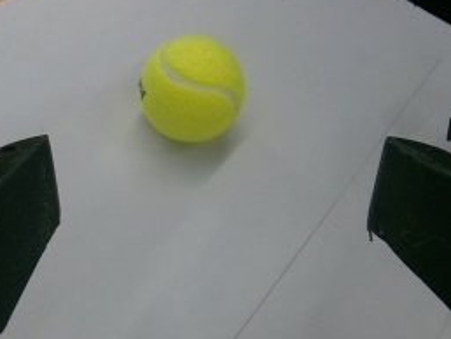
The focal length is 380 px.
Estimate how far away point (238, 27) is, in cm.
33.3
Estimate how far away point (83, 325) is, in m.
0.19
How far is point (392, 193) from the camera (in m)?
0.09
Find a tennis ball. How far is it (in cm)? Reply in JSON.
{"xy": [191, 84], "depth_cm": 21.3}
